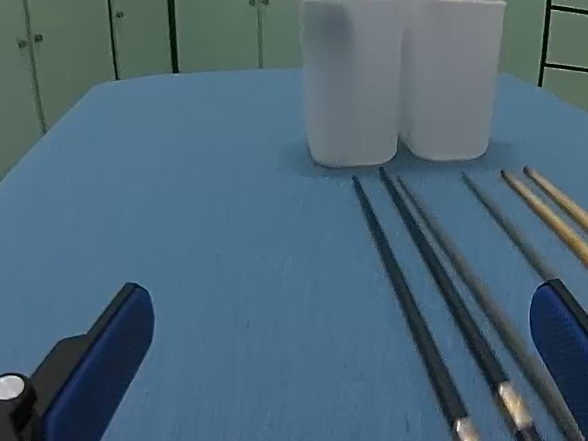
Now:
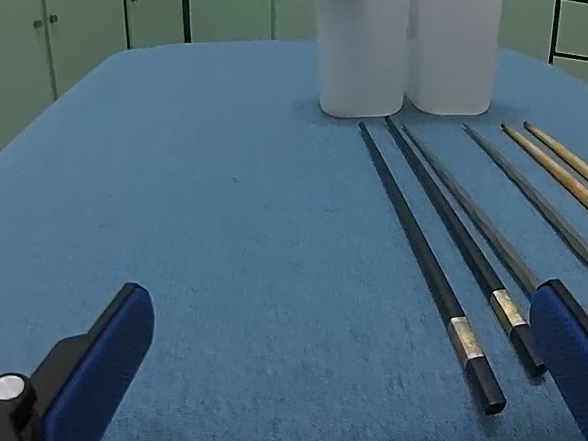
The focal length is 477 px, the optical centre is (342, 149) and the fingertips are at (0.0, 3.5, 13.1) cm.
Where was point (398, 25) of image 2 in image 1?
[389, 67]
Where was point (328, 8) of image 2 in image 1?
[316, 51]
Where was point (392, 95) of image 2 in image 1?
[385, 142]
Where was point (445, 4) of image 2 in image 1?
[440, 44]
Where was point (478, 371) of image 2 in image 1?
out of view
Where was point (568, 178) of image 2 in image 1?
[572, 236]
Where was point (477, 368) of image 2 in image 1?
out of view
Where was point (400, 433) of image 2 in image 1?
out of view
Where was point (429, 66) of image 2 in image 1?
[422, 109]
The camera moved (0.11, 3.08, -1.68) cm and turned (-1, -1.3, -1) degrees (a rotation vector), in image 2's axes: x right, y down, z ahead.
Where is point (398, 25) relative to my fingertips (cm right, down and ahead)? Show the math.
Match in image 1: (389, 67)
Lens distortion: too large to triangulate
Depth ≈ 34.4 cm
Right of the camera ≈ 4.2 cm
Down from the camera ≈ -9.2 cm
From the fingertips = (right, down, depth) − fingertips = (4.2, -9.2, 34.4) − (0.0, 3.5, 13.1) = (4.2, -12.7, 21.3) cm
Between the fingers? no
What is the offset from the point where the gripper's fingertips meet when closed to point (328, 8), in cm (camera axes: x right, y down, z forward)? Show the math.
Match in image 1: (316, 51)
Lens distortion: too large to triangulate
Depth ≈ 33.2 cm
Right of the camera ≈ -1.0 cm
Down from the camera ≈ -10.2 cm
From the fingertips = (right, down, depth) − fingertips = (-1.0, -10.2, 33.2) − (0.0, 3.5, 13.1) = (-1.0, -13.7, 20.1) cm
Between the fingers? no
